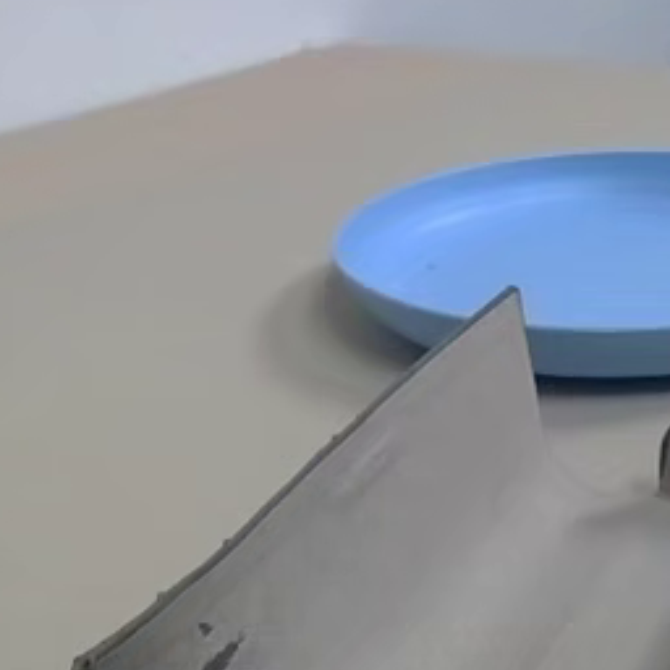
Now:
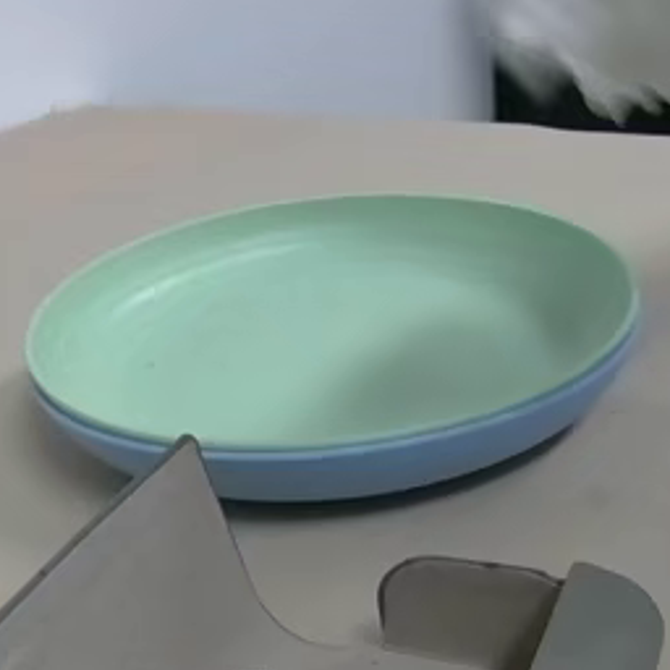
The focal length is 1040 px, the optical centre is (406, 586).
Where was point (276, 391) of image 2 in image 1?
[548, 288]
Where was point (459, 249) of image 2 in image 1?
out of view
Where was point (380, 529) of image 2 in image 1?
[650, 408]
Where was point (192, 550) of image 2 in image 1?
[511, 384]
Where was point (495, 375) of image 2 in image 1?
out of view
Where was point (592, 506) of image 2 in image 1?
out of view
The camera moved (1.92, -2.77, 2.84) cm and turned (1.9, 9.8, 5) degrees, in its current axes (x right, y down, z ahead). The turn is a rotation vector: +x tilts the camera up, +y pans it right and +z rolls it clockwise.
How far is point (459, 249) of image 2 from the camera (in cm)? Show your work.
Same point in image 1: out of view, so can't triangulate
Depth ≈ 37.1 cm
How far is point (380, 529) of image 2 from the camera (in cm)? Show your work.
Same point in image 1: (650, 408)
Lens distortion: small
With the camera's turn undone = (650, 408) rotated by (-1.9, -9.8, -5) degrees = (453, 435)
Shift in y = 435 - 529 = -94 px
Pixels from centre = 435 - 586 = -151 px
Depth = (focal length × move down - pixels from centre × move ahead) / shift = (1040 × (-2.77) - (-151) × 2.84) / (-94) = (-2880.8 - (-428.84)) / (-94) = -2451.96 / (-94) = 26.1 cm
